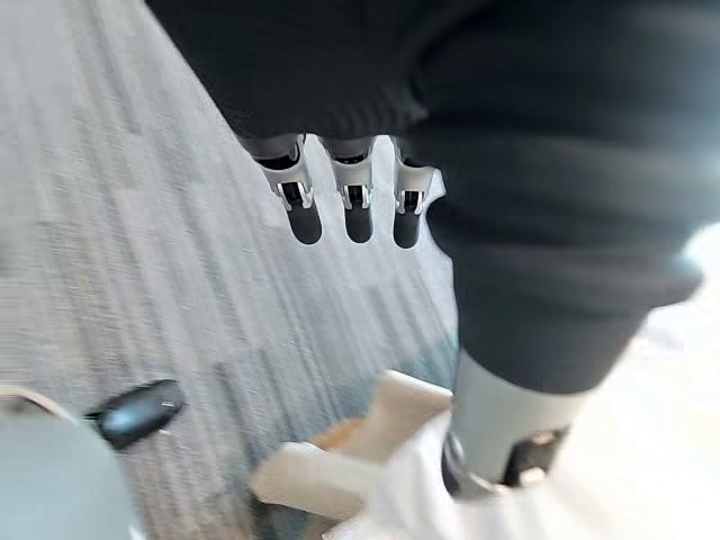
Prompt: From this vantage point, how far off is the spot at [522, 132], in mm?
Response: 54

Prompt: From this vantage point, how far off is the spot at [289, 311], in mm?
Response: 706

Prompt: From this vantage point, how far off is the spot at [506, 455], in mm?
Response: 115

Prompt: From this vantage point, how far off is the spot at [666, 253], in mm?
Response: 61

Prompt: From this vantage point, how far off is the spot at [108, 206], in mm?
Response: 588

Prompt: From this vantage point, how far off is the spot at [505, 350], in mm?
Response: 85

